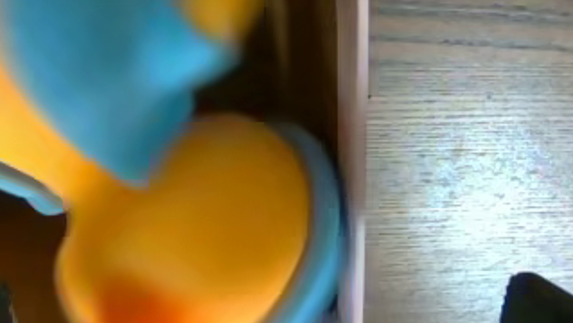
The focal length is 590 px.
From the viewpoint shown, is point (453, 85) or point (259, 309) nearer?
point (259, 309)

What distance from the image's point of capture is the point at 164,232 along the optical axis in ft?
0.373

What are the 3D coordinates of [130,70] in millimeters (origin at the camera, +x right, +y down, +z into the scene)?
(-32, -19, 118)

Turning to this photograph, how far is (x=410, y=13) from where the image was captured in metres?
0.202

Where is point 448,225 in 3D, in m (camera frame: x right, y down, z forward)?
(0.067, 0.026, 0.248)

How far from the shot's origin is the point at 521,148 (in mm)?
236

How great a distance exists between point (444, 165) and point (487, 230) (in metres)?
0.040

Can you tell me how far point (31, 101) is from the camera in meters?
0.115

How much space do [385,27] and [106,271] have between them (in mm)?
132

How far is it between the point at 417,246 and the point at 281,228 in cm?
14.6

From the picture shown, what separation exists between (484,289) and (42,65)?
0.219 metres

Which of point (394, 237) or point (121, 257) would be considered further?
point (394, 237)

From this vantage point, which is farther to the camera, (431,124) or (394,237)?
(394,237)

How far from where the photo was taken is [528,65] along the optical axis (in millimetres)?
219

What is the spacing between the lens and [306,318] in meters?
0.121

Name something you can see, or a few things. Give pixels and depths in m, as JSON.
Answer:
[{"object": "container", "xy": [352, 47], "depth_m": 0.100}]

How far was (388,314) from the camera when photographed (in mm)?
266

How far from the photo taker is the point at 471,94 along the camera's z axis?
0.725 ft
